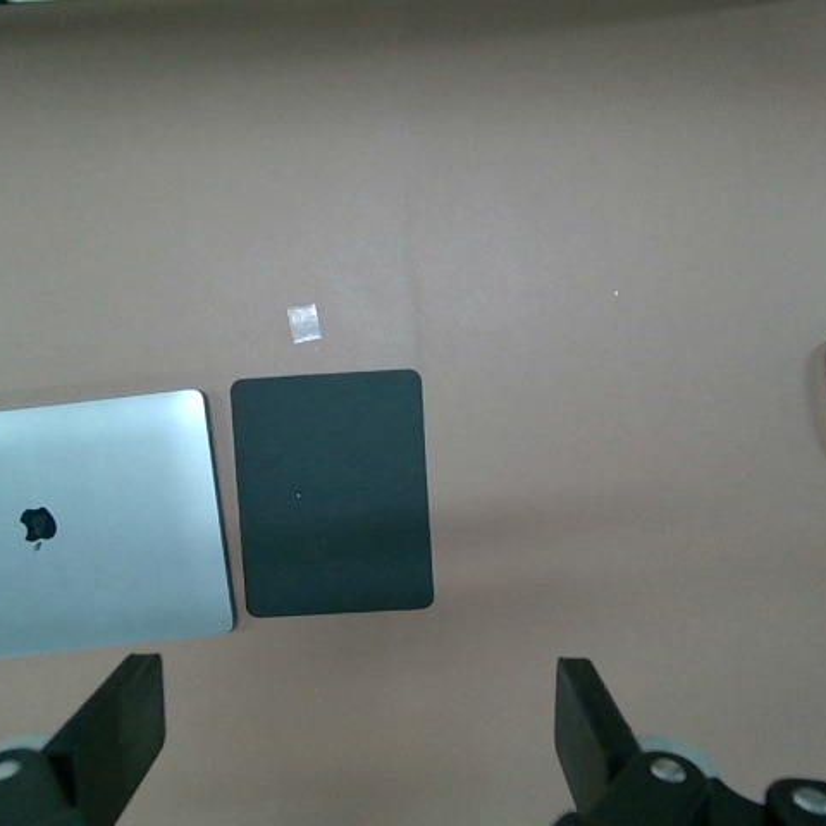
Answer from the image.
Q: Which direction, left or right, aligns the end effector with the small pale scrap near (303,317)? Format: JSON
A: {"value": "left"}
